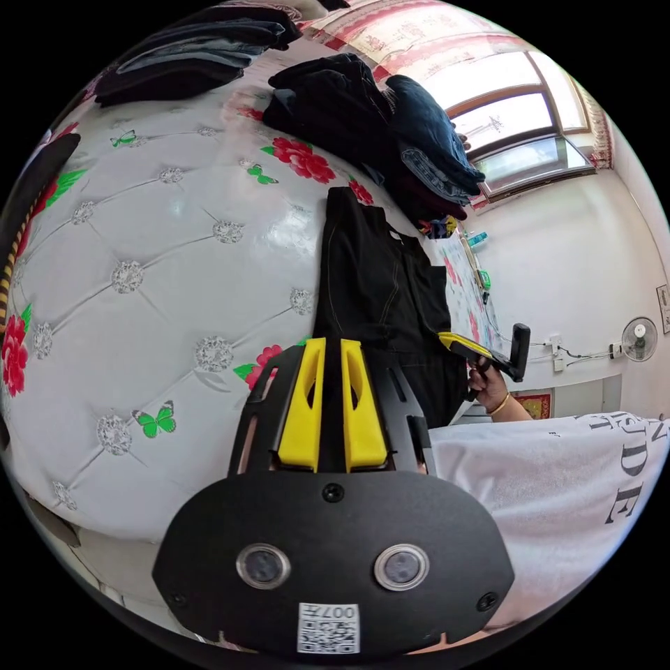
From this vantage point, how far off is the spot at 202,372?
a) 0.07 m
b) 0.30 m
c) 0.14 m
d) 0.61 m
c
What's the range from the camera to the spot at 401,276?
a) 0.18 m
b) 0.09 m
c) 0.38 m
c
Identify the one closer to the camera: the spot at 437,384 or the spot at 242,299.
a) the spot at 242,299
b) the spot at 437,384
a
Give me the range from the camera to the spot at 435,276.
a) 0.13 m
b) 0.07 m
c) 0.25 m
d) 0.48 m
d
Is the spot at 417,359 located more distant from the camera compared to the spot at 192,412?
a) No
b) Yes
b
